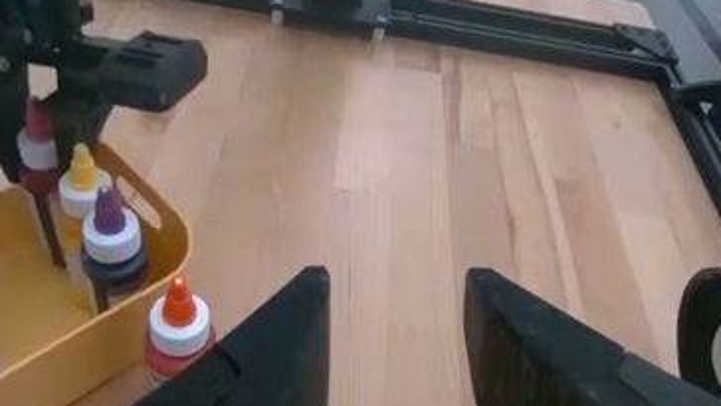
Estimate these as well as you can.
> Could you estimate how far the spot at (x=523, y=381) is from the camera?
7.9 cm
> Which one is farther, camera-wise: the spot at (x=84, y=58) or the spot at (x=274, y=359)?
The spot at (x=84, y=58)
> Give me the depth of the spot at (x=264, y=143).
53.2 cm
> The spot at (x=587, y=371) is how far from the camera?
7.0 cm
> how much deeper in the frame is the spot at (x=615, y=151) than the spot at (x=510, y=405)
52.5 cm
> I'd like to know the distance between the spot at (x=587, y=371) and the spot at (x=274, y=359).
3.4 cm
